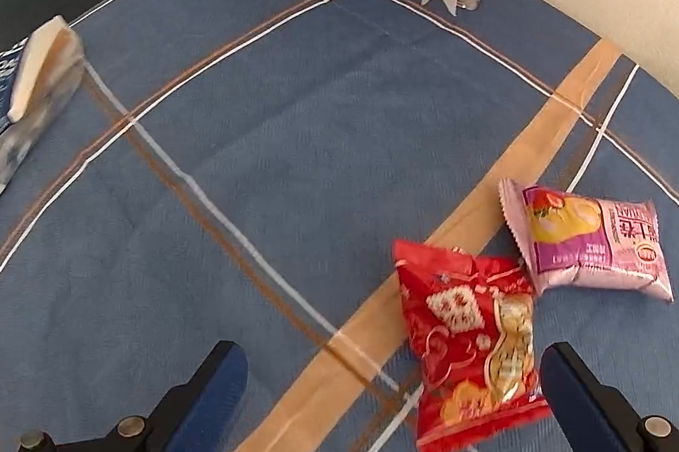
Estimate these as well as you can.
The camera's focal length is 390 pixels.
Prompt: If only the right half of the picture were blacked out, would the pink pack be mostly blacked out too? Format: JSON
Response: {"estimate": "yes"}

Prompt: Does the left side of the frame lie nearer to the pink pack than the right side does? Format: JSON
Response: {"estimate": "no"}

